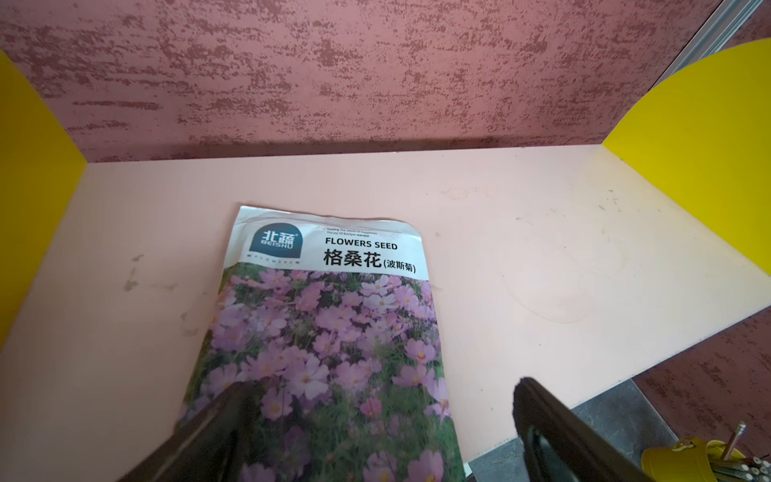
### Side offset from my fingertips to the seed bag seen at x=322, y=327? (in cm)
I'd say 2.8 cm to the left.

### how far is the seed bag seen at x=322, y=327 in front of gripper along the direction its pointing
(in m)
The seed bag seen at x=322, y=327: 0.033 m.

